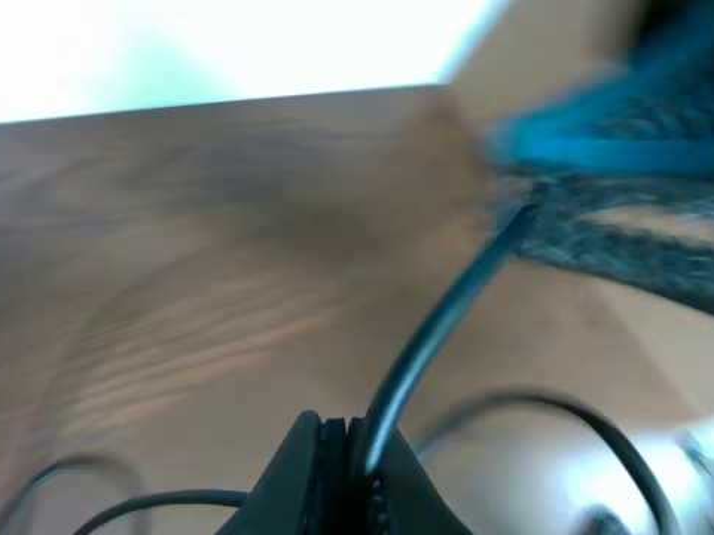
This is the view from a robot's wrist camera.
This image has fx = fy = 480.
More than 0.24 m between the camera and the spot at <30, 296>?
yes
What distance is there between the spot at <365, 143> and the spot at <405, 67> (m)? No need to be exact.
roughly 0.20 m
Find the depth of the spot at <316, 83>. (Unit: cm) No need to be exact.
roughly 77 cm
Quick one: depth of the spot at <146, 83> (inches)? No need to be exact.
roughly 23 in
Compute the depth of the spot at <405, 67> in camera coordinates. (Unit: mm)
roughly 886 mm
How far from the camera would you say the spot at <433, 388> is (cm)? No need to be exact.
roughly 61 cm
